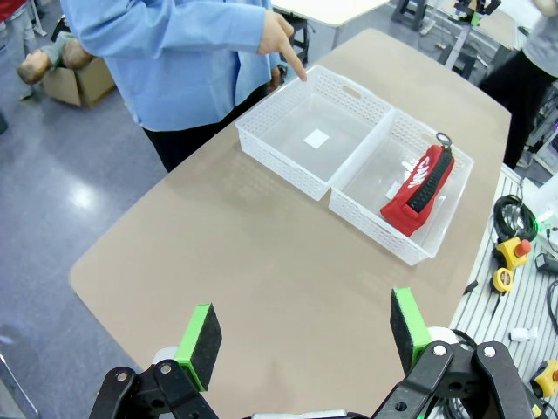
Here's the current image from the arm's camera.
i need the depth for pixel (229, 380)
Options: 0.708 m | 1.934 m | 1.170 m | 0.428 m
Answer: 0.428 m
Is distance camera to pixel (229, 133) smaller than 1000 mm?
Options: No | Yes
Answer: Yes
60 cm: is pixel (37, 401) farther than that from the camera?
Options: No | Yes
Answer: Yes
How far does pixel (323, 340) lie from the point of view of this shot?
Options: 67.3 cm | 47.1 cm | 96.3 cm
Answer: 47.1 cm
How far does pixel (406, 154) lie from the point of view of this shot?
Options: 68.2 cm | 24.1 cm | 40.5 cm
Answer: 68.2 cm
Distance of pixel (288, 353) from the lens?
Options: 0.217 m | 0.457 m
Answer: 0.457 m
